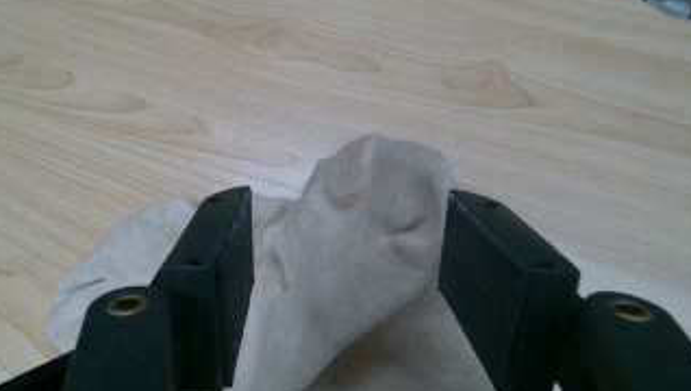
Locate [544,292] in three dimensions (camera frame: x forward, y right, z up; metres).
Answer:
(0.076, 0.031, -0.015)

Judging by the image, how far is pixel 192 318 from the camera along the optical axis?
7.4 cm

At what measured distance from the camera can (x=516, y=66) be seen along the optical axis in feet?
0.69

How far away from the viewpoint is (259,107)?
0.21 metres

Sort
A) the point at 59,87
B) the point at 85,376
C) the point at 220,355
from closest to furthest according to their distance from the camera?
the point at 85,376 < the point at 220,355 < the point at 59,87

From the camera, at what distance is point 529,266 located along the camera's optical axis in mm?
77

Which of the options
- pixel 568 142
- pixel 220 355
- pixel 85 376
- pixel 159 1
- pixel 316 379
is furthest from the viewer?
pixel 159 1

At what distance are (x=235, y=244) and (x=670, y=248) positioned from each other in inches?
6.03

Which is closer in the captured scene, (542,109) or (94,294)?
(94,294)

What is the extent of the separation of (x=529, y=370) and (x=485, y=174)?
0.380 ft

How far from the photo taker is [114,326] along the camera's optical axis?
0.206 ft

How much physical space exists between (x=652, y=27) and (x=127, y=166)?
23.7cm

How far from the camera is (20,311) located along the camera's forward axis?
17.6 centimetres

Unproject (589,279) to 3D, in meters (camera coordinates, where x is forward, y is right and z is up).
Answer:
(0.165, 0.082, -0.029)

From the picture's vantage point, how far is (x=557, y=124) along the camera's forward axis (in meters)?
0.20

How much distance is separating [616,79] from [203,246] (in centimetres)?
19.1

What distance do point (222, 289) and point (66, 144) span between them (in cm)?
17.9

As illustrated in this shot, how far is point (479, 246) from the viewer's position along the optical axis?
9.2 cm

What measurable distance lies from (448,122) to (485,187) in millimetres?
33

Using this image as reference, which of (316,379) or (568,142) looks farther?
(568,142)

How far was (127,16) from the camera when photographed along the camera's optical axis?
0.25 meters

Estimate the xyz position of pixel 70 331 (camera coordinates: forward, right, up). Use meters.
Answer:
(0.160, -0.099, -0.049)

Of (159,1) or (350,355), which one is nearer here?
(350,355)
